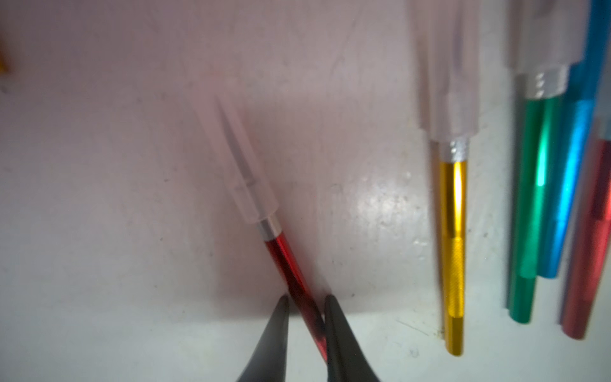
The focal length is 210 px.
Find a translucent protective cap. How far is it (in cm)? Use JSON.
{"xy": [452, 16], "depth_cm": 6.0}
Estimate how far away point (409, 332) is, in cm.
10.4
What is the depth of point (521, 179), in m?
0.076
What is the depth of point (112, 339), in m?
0.098
